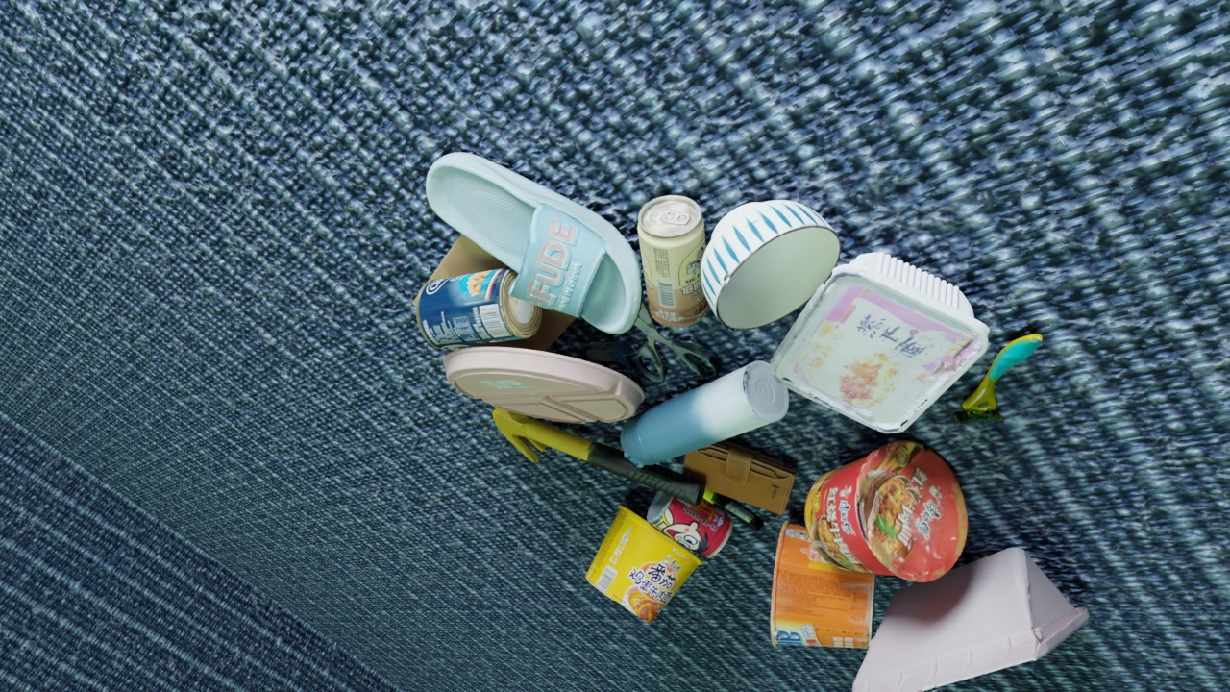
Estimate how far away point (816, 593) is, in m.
0.99
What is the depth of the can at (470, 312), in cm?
91.2
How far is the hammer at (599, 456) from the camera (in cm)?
111.2
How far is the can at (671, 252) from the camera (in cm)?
79.8
